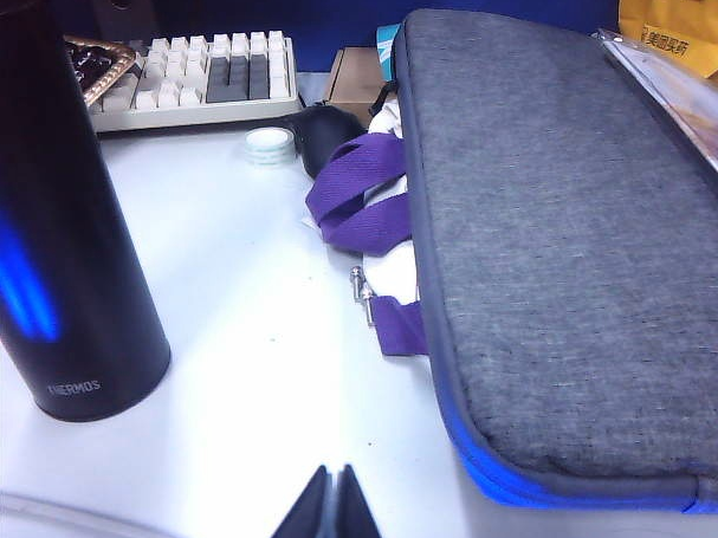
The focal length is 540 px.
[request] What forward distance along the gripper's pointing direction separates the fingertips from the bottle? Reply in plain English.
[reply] 4.7 inches.
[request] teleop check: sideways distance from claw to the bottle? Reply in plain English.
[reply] 5.0 inches to the left or so.
